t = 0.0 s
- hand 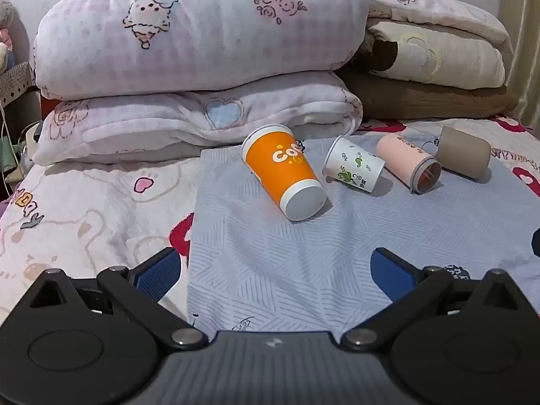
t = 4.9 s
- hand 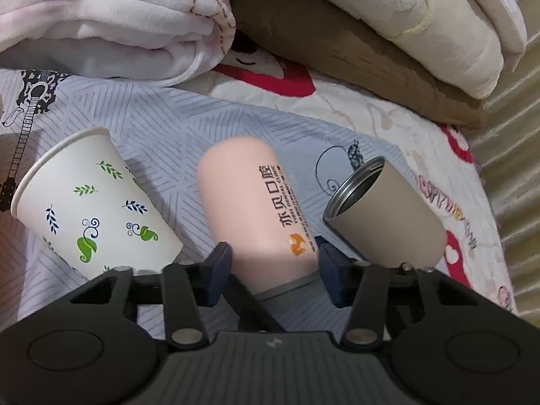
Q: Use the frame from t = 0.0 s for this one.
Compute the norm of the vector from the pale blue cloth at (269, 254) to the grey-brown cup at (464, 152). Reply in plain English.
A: It's about 37.8 centimetres.
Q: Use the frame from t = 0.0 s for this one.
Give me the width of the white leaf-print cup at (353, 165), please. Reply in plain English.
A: The white leaf-print cup at (353, 165): about 5.7 centimetres.
